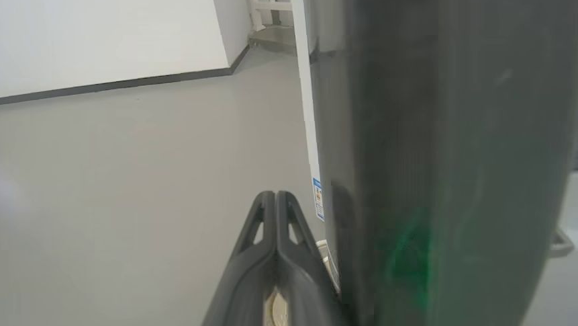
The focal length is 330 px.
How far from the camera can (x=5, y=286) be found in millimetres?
636

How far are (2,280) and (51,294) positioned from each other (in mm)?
146

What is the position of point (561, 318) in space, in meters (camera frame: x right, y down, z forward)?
(0.280, 0.161, 0.356)

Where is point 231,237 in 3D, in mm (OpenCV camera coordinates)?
(-124, 159, 703)

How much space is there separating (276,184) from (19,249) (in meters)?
0.625

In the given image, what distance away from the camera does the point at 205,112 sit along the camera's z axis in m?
1.234

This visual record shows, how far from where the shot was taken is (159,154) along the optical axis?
1.018 meters

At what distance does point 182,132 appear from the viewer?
1.121m

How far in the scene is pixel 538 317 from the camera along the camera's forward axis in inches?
14.85

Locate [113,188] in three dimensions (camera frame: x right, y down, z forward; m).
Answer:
(-0.497, 0.073, 0.891)

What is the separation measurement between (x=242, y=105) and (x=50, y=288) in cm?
82.6

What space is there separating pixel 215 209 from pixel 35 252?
0.414 m

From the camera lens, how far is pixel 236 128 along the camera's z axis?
3.618 ft

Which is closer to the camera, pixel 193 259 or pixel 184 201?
pixel 193 259

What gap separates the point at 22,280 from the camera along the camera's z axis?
2.103 ft

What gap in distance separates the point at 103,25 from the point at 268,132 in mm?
975

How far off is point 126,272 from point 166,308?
13.6cm

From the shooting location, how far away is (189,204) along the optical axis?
80.1 cm

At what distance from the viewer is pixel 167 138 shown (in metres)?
1.101

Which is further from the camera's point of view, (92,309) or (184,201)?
(184,201)
